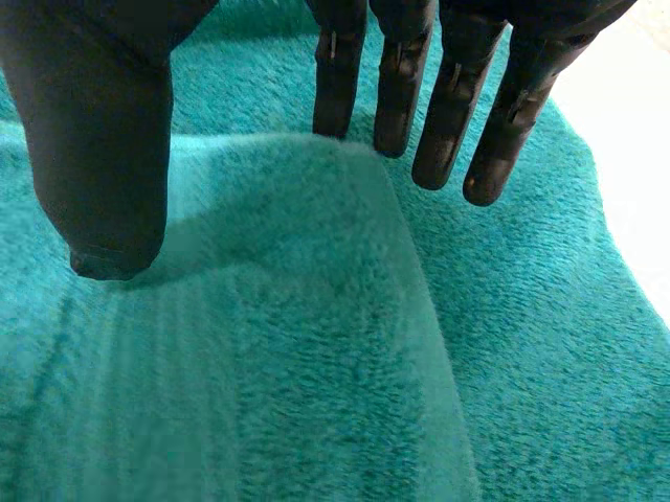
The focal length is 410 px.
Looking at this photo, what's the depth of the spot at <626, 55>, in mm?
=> 430
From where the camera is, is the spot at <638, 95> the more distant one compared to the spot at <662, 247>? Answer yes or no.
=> Yes.
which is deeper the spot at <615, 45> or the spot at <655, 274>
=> spot at <615, 45>
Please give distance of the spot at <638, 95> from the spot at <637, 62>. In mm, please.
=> 91
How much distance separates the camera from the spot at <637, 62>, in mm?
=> 429
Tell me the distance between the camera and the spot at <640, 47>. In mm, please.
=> 466
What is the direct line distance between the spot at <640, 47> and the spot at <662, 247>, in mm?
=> 350
